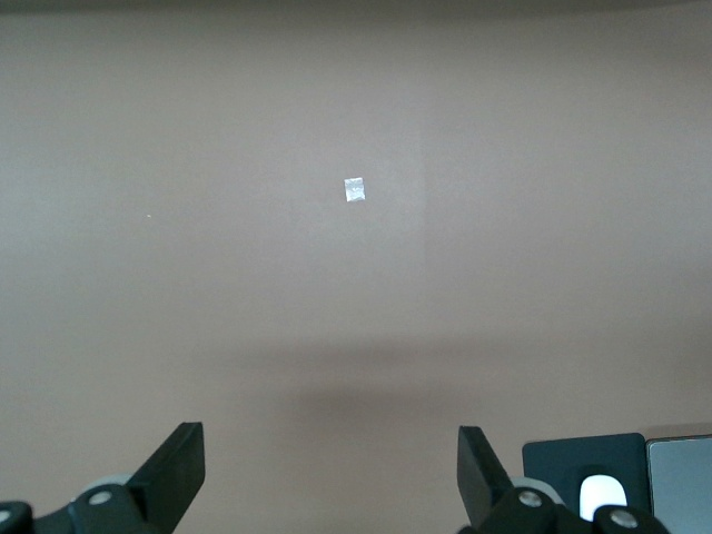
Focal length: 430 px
Query: Are the camera and the mouse near column 597, row 495 separated by more than 36 centimetres?
Options: No | Yes
Result: Yes
Query: Along the viewing direction, how far away is point column 448, row 421?
Options: 58.1 centimetres | 29.3 centimetres
Result: 58.1 centimetres
Query: is point column 686, row 337 closer than 30 centimetres to the camera
Options: No | Yes
Result: No
